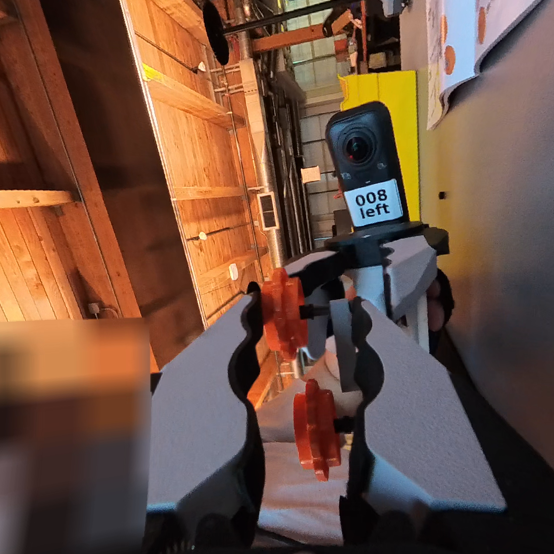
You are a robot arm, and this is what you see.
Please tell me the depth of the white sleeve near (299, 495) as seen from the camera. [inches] around 13.3 in
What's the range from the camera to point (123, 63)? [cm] around 301.4 cm
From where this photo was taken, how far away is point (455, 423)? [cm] around 7.1 cm
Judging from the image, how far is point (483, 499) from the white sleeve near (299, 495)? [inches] around 13.5 in
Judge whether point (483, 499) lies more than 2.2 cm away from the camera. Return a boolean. true
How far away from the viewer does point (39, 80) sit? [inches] around 124.0 in
